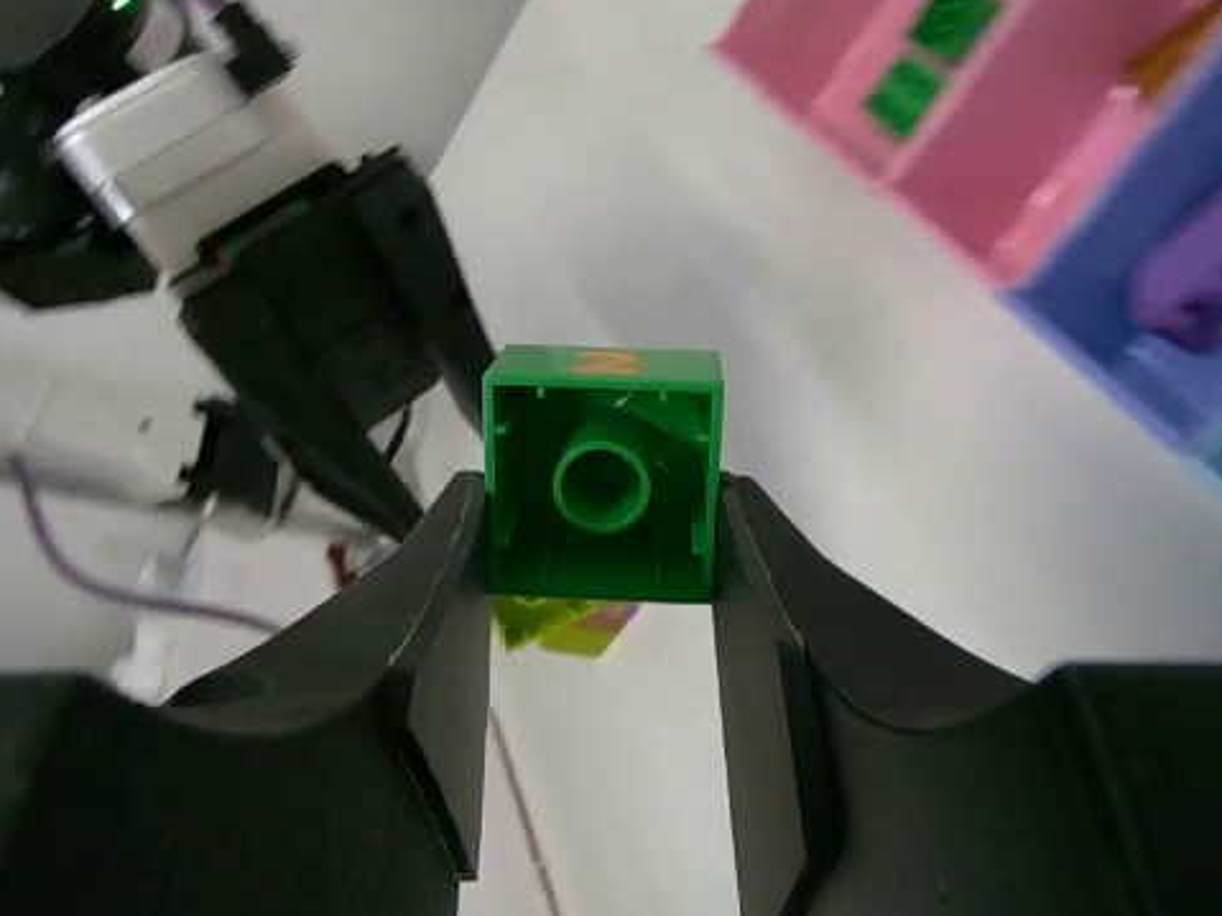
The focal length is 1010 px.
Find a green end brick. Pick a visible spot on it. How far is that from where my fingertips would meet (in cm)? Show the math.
Where the fingertips would meet: at (607, 497), depth ≈ 14.9 cm
Green end brick: at (598, 435), depth ≈ 13.2 cm
Ahead = object depth - fingertip depth = 13.2 - 14.9 = -1.7 cm
Right of the fingertips ≈ -0.1 cm
Down from the fingertips ≈ -1.1 cm
Straight-line distance = √(ahead² + right² + down²) = √((-1.7)² + (-0.1)² + (-1.1)²) = 2.0 cm
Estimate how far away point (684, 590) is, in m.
0.14
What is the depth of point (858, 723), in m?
0.06
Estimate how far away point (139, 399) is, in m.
0.62
